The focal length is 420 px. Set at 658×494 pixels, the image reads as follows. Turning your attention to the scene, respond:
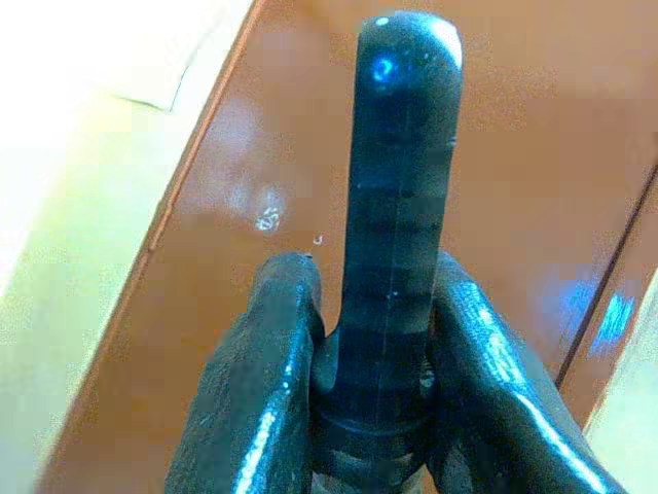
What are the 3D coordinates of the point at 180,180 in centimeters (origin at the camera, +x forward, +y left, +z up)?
(85.2, 30.4, 12.6)

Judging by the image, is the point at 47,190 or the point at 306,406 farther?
the point at 47,190

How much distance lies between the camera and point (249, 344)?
2.52 inches

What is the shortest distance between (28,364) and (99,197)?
387mm

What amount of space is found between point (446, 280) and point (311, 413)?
0.033 meters

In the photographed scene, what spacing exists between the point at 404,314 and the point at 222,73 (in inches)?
35.46

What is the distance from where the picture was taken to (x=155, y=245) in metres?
0.851

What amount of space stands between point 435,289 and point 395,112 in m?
0.033

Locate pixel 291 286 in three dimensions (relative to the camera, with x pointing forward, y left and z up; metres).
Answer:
(0.075, 0.007, -0.008)

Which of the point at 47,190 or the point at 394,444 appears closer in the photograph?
the point at 394,444

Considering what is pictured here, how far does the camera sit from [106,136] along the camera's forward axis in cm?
87.5

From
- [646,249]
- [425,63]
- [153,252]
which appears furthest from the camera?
[153,252]

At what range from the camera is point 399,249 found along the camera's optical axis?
61 mm

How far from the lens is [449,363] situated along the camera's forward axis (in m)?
0.065

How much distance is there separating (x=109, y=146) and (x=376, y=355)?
96.3 centimetres

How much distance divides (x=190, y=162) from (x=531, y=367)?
0.869m

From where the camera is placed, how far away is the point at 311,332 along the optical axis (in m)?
0.069

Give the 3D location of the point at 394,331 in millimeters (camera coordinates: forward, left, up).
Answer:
(62, -10, -13)

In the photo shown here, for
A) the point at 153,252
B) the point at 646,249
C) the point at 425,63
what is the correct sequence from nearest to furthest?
the point at 425,63 → the point at 646,249 → the point at 153,252

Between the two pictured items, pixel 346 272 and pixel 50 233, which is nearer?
pixel 346 272

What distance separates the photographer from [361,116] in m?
0.060

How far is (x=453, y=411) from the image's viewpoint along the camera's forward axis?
6.3 centimetres

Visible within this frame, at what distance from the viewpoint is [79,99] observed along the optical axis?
88.4cm
